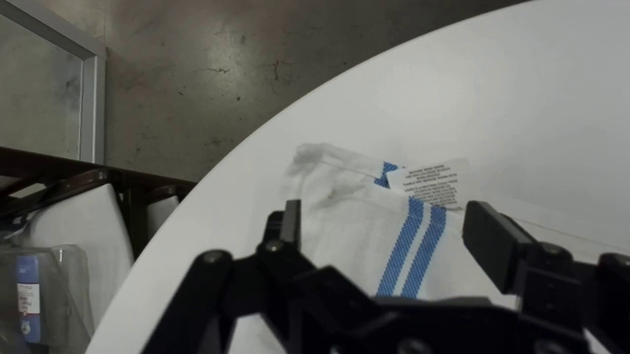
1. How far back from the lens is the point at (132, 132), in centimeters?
About 131.7 cm.
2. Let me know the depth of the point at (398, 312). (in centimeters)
Maybe 8.9 cm.
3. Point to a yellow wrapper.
This image doesn't seem to have a yellow wrapper in it.
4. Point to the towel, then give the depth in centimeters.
(344, 221), 26.8 cm
